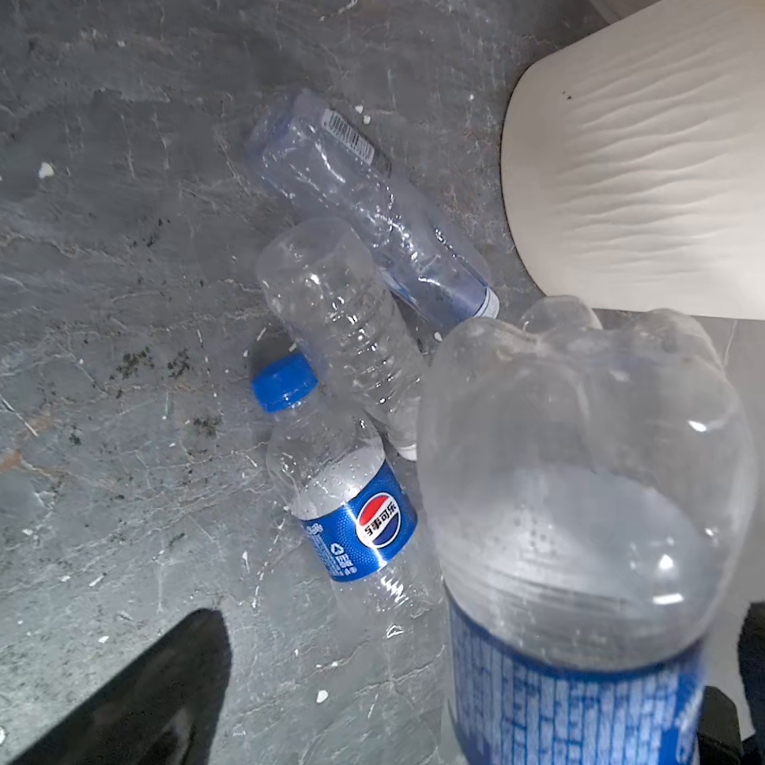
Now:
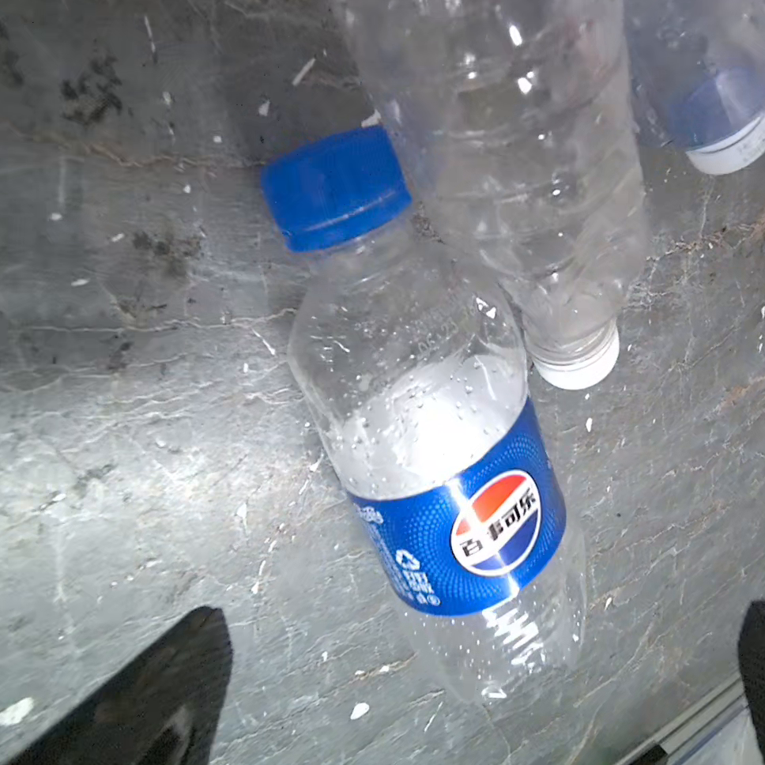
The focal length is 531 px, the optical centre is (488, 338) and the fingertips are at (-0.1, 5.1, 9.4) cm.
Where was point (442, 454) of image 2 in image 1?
[345, 489]
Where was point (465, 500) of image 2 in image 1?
[359, 509]
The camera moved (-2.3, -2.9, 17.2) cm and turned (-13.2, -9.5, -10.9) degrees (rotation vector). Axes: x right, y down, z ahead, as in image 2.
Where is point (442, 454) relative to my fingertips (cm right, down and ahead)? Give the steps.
Same point in image 1: (345, 489)
Lens distortion: small, but non-square pixels can throw off triangulation
Depth ≈ 12.2 cm
Right of the camera ≈ -1.1 cm
Down from the camera ≈ 2.5 cm
From the fingertips = (right, down, depth) - fingertips = (-1.1, 2.5, 12.2) - (-0.1, 5.1, 9.4) = (-1.0, -2.6, 2.8) cm
Would closing now pinch that exact spot? no
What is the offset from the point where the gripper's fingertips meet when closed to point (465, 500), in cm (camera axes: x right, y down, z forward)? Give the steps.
Same point in image 1: (359, 509)
Lens distortion: small, but non-square pixels can throw off triangulation
Depth ≈ 12.7 cm
Right of the camera ≈ -0.6 cm
Down from the camera ≈ 3.6 cm
From the fingertips = (right, down, depth) - fingertips = (-0.6, 3.6, 12.7) - (-0.1, 5.1, 9.4) = (-0.5, -1.5, 3.3) cm
Would closing now pinch that exact spot? no
